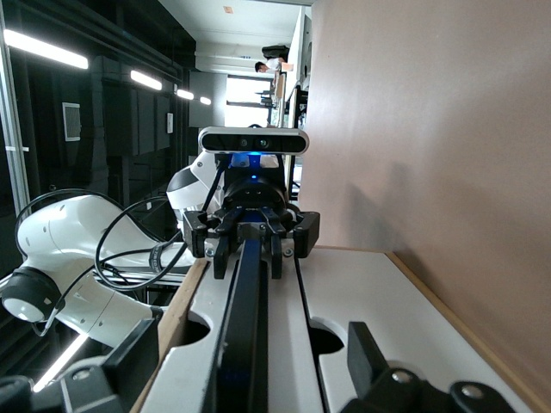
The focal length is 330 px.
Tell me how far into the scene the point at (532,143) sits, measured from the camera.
8 in
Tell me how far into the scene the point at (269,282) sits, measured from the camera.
11 in
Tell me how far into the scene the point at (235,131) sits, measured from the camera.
13 in
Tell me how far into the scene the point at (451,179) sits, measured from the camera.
11 in
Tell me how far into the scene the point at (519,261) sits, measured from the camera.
8 in
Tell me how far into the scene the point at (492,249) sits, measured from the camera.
9 in
